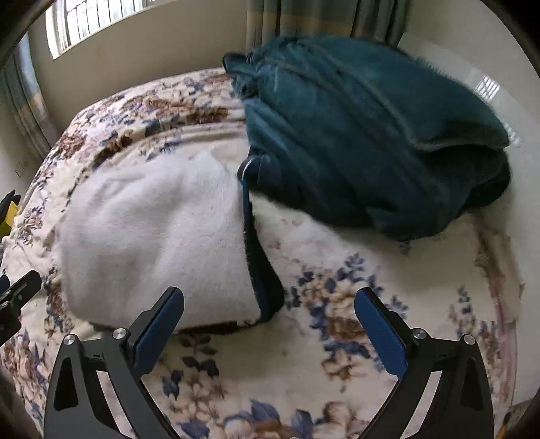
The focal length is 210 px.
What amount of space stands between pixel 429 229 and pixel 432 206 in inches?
1.84

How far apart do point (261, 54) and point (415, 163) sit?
623 millimetres

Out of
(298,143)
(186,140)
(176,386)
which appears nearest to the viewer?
(176,386)

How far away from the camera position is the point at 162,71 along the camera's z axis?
88.3cm

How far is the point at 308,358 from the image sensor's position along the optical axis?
0.28 m

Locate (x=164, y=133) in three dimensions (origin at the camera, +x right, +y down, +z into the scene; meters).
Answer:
(-0.323, -0.293, 0.531)

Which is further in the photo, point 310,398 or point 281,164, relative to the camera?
point 281,164

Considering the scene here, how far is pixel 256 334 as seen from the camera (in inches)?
12.05

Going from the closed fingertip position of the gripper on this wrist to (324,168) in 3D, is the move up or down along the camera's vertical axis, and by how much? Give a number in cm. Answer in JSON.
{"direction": "up", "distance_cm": 13.3}

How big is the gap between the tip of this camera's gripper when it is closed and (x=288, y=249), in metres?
0.24

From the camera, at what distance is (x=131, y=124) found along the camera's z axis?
55.5cm

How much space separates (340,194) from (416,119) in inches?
7.23

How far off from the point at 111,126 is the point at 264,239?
76.3 centimetres

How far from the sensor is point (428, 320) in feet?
0.88

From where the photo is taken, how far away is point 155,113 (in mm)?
584

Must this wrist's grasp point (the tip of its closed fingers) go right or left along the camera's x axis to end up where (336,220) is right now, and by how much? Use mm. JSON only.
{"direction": "right", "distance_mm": 111}

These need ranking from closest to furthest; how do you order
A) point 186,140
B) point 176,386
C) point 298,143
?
point 176,386
point 298,143
point 186,140

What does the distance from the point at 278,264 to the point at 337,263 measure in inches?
4.11

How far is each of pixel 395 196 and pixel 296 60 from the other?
42.7 centimetres

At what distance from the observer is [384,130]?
0.855 ft

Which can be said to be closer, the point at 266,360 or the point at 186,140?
the point at 266,360

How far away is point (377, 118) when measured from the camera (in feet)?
0.88

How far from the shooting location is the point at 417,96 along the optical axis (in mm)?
228

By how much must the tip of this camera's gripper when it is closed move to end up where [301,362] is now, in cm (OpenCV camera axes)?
(4.8, 17.3, 15.0)

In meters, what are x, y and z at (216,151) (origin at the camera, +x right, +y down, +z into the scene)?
(-0.136, -0.196, 0.491)

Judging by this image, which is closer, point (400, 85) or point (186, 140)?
point (400, 85)

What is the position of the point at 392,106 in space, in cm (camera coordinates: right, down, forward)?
(20.4, -20.6, 26.1)
